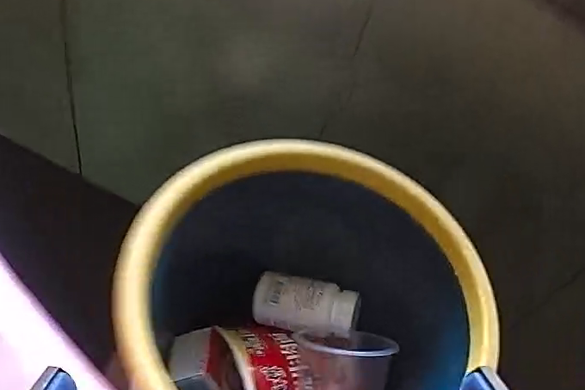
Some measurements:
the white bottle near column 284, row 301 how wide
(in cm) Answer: 4.3 cm, roughly.
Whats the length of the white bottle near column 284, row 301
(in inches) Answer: It's about 3.4 in long.
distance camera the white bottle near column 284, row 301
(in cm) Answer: 43.9 cm.
